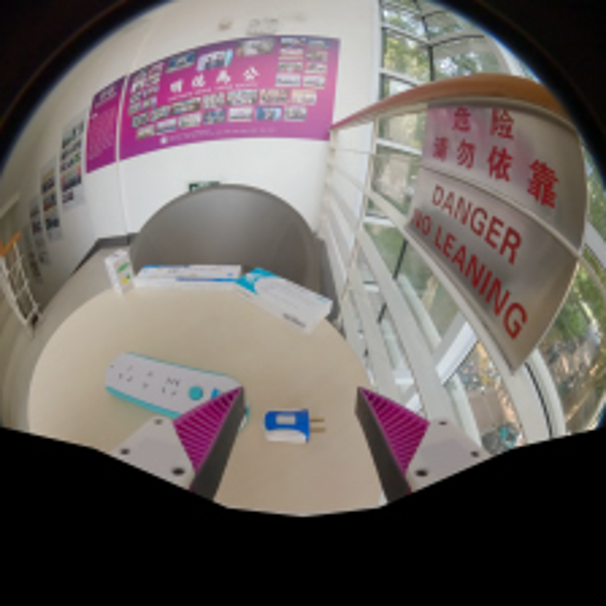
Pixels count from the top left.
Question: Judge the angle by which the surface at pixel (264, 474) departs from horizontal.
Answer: 0°

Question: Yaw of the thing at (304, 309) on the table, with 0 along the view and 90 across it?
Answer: 62°

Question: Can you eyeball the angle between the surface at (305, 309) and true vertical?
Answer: 83°

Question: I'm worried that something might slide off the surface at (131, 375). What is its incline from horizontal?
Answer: 1°

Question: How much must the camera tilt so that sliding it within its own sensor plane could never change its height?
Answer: 52°

